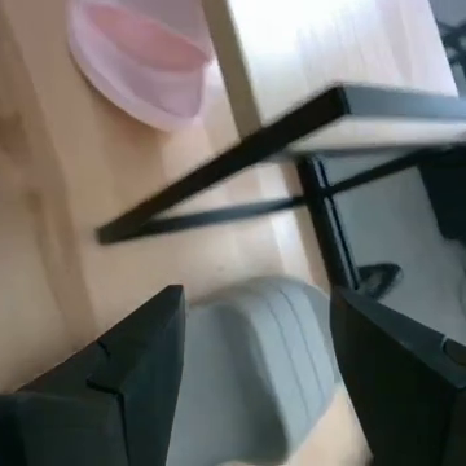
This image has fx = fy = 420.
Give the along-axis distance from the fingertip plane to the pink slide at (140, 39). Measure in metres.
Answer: About 0.199 metres, forward only.
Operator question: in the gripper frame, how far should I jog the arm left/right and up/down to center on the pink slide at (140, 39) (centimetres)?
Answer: Move 6.7 centimetres to the left and 7.5 centimetres up.
